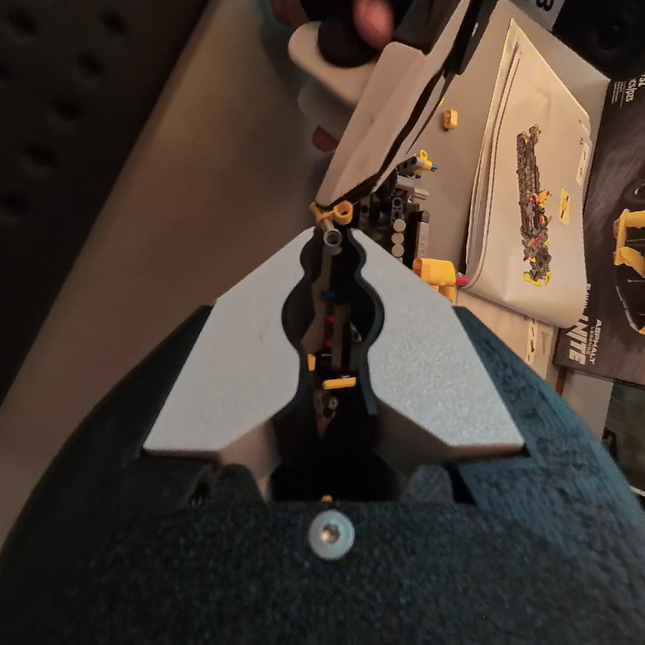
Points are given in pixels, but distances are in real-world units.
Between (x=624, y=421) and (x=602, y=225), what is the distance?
2.663 meters

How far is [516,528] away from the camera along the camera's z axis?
5.3cm

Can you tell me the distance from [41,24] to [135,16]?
1.43 inches

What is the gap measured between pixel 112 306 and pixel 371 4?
173mm

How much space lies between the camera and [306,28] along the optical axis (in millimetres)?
142

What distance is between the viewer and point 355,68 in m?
0.137

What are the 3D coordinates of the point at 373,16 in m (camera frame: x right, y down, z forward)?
(0.019, -0.113, 0.124)

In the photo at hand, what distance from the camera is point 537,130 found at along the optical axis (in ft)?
1.198

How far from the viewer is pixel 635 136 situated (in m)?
0.410

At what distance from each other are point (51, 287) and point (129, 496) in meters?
0.140

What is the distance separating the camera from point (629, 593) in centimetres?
5.1

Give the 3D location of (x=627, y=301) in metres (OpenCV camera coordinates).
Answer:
(0.331, -0.026, 0.396)

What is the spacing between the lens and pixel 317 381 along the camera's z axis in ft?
0.857

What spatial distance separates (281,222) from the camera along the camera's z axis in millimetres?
230

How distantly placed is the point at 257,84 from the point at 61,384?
186 millimetres

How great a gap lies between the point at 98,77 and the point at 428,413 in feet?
0.601

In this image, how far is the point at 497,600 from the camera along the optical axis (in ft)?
0.157

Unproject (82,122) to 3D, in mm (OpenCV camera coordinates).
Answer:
(-99, -84, 152)
